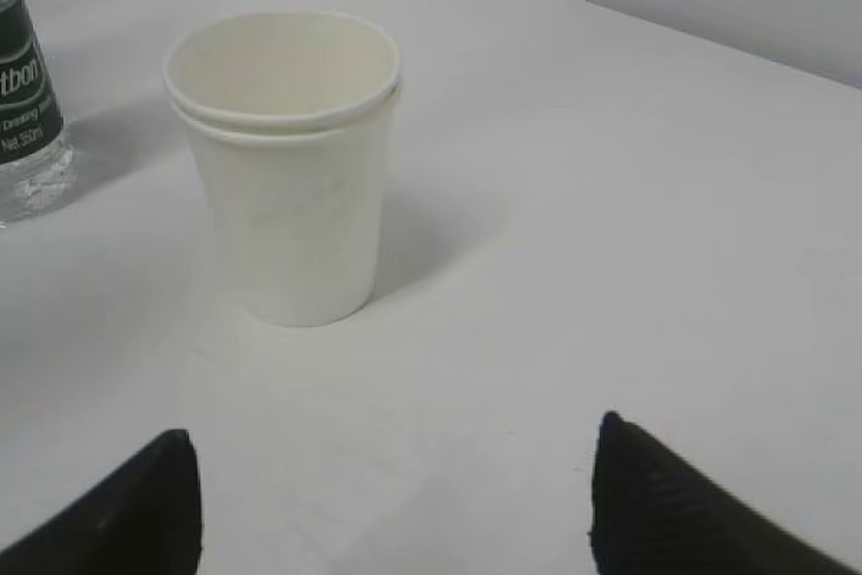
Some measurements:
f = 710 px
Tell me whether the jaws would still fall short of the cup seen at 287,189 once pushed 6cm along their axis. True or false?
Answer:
true
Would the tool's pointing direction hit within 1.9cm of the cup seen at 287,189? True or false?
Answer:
false
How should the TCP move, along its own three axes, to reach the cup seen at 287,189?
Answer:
3.0cm to the left, 2.3cm up and 10.3cm forward
